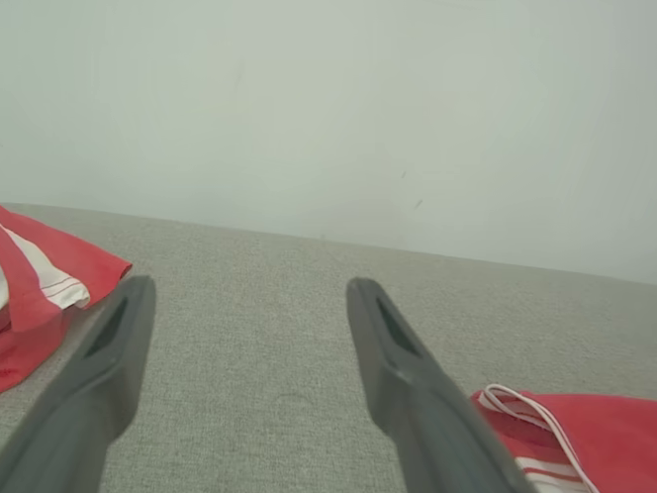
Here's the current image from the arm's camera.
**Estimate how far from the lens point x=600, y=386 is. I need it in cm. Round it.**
Around 35 centimeters.

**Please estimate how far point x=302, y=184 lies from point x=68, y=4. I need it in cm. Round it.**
Around 36 centimeters.

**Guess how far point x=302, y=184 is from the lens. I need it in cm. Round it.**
Around 66 centimeters.

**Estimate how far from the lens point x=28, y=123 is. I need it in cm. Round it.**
Around 57 centimeters.

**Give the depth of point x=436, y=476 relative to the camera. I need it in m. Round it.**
Around 0.07 meters.

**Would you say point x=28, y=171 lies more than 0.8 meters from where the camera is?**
No.

